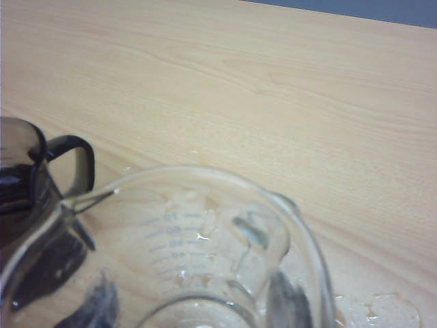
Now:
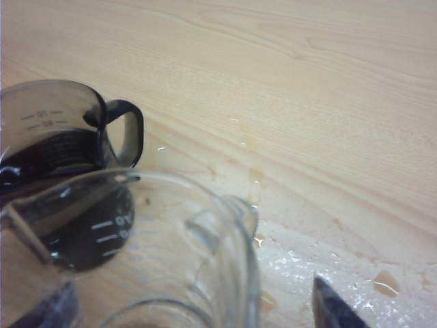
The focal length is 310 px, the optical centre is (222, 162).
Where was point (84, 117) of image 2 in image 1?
[28, 153]
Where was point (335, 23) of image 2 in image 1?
[296, 60]
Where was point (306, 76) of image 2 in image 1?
[266, 109]
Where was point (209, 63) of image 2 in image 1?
[174, 96]
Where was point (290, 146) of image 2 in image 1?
[247, 178]
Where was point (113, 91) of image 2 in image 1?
[74, 125]
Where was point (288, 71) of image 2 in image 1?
[249, 105]
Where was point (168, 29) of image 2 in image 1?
[137, 64]
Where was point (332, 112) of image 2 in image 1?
[289, 144]
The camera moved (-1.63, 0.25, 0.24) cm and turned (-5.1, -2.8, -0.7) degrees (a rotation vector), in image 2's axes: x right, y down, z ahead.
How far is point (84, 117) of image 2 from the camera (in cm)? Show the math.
Match in image 1: (28, 153)
Lens distortion: small
With the camera's turn undone = (28, 153) rotated by (5.1, 2.8, 0.7) degrees = (48, 124)
Parallax in x = 48 - 84 = -36 px
Pixels from centre = 48 - 222 = -174 px
Depth = (focal length * move right - pixels from centre * move ahead) / parallax = (310 * (-1.63) - (-174) * 0.24) / (-36) = (-505.3 - (-41.76)) / (-36) = -463.54 / (-36) = 12.9 cm
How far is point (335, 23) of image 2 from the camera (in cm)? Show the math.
Match in image 1: (296, 60)
Lens distortion: small
With the camera's turn undone = (296, 60) rotated by (5.1, 2.8, 0.7) degrees = (317, 28)
Parallax in x = 317 - 335 = -18 px
Pixels from centre = 317 - 222 = 95 px
Depth = (focal length * move right - pixels from centre * move ahead) / parallax = (310 * (-1.63) - 95 * 0.24) / (-18) = (-505.3 - 22.8) / (-18) = -528.1 / (-18) = 29.3 cm
